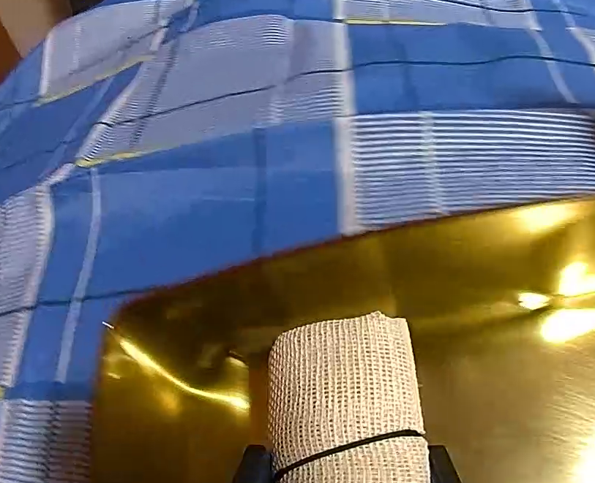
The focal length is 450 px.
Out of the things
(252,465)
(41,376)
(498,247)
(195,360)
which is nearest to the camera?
(252,465)

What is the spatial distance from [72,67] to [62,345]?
0.379 meters

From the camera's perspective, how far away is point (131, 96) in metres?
0.322

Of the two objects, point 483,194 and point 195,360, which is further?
point 483,194

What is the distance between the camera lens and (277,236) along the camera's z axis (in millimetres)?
197

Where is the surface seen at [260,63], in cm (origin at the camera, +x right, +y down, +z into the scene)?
(-2.7, -12.7, 29.9)

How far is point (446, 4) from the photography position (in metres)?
0.344

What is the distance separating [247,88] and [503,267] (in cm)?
20.6

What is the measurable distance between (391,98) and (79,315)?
196mm

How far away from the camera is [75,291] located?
20.9cm

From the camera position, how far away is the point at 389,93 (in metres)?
0.241

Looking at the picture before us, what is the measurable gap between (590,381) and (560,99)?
0.562ft

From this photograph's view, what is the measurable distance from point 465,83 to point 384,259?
163 millimetres

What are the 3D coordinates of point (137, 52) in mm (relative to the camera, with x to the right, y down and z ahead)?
(-151, -185, 383)

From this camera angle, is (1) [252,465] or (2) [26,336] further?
(2) [26,336]

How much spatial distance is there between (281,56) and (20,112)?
1.027ft

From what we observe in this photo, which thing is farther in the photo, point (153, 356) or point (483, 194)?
point (483, 194)

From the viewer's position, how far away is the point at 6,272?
9.12 inches

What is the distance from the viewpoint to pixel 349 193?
7.89 inches

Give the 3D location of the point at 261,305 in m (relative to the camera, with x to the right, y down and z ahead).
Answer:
(-0.011, 0.019, 0.138)

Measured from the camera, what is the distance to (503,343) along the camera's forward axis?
0.143m

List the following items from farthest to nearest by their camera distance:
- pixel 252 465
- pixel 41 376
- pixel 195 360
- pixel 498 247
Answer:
pixel 41 376, pixel 195 360, pixel 498 247, pixel 252 465

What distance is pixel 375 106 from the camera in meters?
0.235
